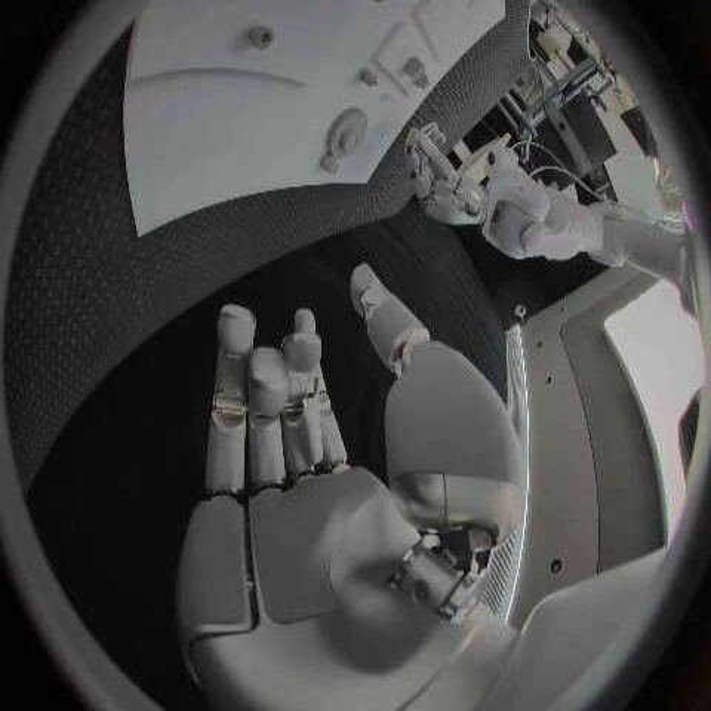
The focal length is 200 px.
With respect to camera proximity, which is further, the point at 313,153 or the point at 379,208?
the point at 379,208

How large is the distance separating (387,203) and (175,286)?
0.601 m

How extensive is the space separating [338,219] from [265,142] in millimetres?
300

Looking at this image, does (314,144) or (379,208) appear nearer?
(314,144)

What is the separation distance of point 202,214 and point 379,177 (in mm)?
382

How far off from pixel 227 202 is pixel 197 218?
37 millimetres

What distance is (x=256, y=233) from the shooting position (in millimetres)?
254

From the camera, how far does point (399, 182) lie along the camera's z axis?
0.483 meters

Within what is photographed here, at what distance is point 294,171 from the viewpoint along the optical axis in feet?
0.667

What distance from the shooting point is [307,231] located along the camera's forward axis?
1.205ft

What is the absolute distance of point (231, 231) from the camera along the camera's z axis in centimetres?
21.1

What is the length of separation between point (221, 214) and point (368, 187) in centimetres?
33.4

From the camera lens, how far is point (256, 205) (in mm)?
213

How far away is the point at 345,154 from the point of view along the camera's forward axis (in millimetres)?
227

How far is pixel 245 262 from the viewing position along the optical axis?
28.3 centimetres

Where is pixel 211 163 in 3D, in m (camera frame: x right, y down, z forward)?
(-0.123, -0.134, 0.117)

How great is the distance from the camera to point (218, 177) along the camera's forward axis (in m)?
0.134

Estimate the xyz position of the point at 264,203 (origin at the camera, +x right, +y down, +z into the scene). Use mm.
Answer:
(-114, -160, 220)

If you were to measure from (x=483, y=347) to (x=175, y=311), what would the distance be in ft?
7.308

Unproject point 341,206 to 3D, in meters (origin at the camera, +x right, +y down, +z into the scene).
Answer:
(-0.019, -0.255, 0.384)
